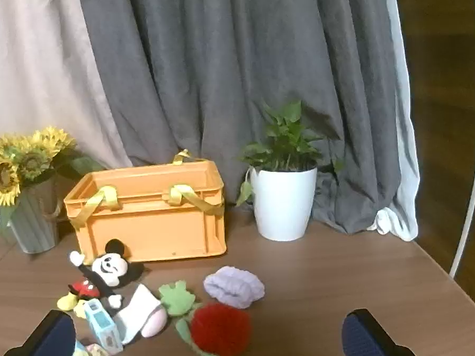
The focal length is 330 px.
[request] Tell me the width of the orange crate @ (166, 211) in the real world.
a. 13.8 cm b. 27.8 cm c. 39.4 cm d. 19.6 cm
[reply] b
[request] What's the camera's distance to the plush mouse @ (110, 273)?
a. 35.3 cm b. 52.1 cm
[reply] b
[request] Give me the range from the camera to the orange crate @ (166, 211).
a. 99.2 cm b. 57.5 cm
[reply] b
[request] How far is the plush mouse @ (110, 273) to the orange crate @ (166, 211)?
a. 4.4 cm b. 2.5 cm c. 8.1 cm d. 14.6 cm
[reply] d
